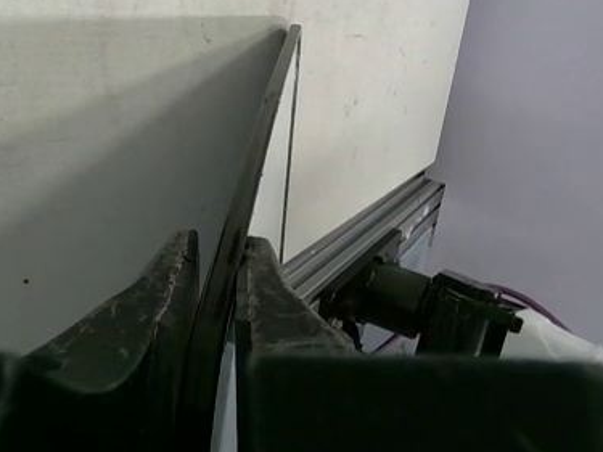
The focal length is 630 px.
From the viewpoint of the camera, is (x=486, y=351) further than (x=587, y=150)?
No

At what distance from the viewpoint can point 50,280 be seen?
0.232 metres

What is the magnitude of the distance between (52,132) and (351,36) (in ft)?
0.908

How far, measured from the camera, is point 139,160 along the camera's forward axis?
0.851 ft

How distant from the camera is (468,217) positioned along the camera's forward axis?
34.26 inches

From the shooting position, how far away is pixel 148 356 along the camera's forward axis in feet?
0.256

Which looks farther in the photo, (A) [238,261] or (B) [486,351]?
(B) [486,351]

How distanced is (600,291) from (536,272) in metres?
0.076

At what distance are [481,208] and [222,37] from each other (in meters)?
0.634

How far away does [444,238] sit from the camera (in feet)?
2.928

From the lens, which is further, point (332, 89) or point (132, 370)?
point (332, 89)

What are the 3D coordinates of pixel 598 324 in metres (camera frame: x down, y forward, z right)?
(0.122, 0.840, 0.373)

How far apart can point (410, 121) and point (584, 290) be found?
359 mm

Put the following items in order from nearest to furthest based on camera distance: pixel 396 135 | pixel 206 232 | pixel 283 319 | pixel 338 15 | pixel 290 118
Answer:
pixel 283 319 → pixel 206 232 → pixel 290 118 → pixel 338 15 → pixel 396 135

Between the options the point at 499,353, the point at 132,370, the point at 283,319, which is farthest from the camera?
the point at 499,353

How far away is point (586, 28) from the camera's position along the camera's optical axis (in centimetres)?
74.4

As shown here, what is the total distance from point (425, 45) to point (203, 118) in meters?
0.387

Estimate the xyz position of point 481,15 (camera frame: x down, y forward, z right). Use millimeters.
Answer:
(-259, 780, 221)

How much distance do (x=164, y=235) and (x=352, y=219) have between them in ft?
0.973

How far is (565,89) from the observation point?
77.2 centimetres

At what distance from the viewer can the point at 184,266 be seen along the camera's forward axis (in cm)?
11.8

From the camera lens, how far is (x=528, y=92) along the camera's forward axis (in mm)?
789

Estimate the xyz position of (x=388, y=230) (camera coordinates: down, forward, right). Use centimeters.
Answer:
(0.4, 67.6, 9.0)
